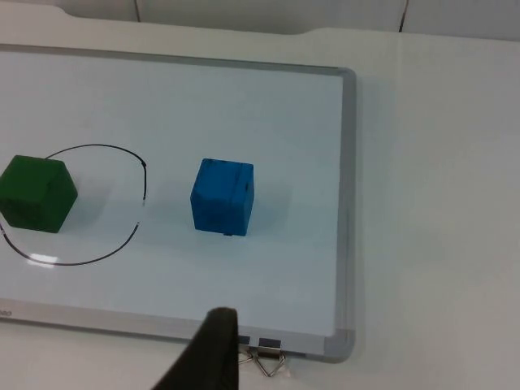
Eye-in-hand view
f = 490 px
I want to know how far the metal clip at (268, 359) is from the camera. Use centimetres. around 39.5 cm
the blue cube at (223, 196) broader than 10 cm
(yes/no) no
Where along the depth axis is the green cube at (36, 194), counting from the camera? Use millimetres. around 435 mm
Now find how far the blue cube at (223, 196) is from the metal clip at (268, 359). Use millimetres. around 141 mm
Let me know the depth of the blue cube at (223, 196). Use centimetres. around 43.2 cm
